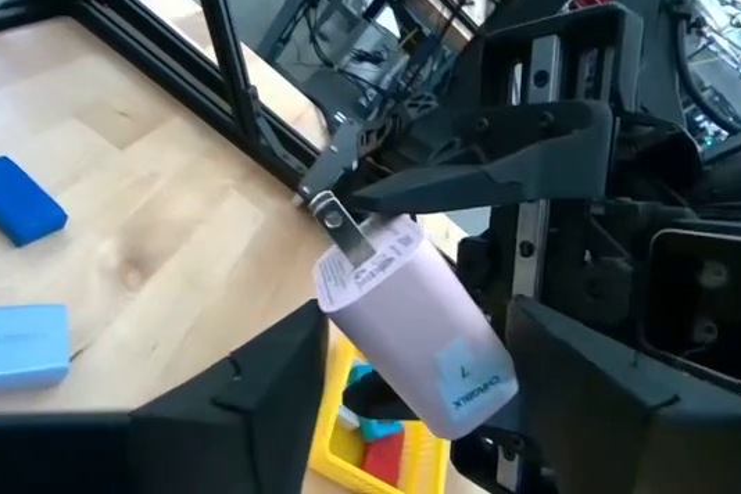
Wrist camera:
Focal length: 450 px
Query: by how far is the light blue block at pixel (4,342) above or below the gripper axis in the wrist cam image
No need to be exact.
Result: Down by 0.09m.
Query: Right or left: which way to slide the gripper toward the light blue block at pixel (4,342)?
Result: Left.
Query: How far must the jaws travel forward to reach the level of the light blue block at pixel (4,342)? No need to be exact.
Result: 0.12m.
